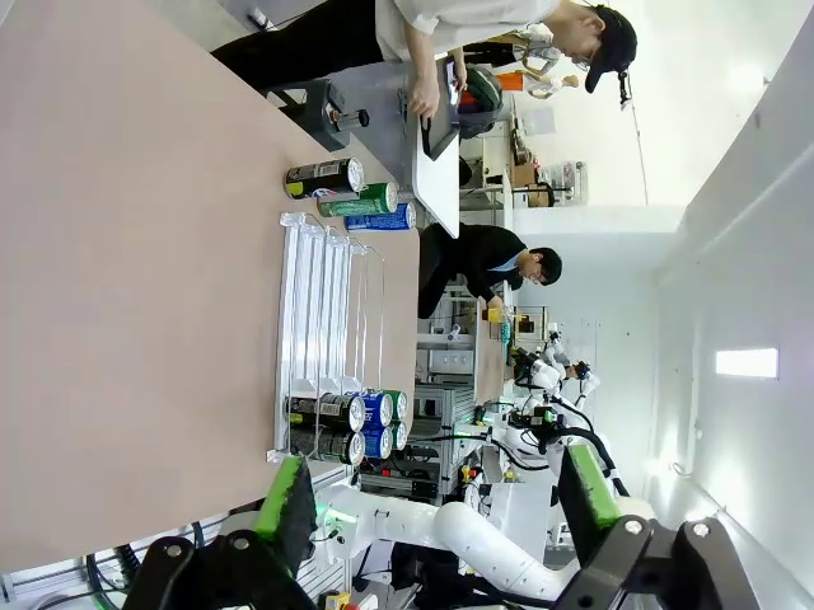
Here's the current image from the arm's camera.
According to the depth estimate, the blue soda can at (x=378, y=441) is 70 cm from the camera.
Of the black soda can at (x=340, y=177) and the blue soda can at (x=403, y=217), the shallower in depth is the black soda can.
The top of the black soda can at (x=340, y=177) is 12 cm above the table.
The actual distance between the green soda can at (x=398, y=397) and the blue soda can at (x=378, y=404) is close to 6 cm.
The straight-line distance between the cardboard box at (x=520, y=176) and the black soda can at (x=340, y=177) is 396 cm.
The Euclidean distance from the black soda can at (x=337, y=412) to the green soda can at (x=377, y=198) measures 35 cm.
